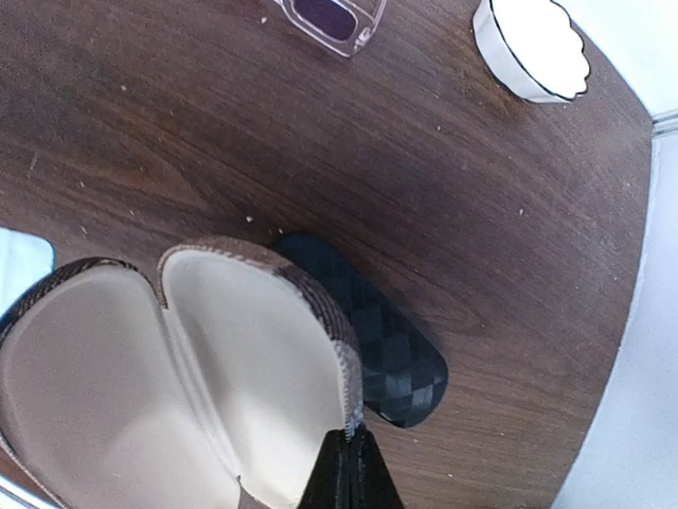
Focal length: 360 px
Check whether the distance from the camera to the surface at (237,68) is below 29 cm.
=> Yes.
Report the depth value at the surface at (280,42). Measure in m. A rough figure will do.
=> Approximately 0.23 m.
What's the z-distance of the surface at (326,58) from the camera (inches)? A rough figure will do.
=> Approximately 9 in.
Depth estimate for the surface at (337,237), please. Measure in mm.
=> Approximately 242 mm.
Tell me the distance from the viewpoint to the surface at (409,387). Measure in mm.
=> Approximately 217 mm.
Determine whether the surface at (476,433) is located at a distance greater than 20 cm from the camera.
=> Yes.
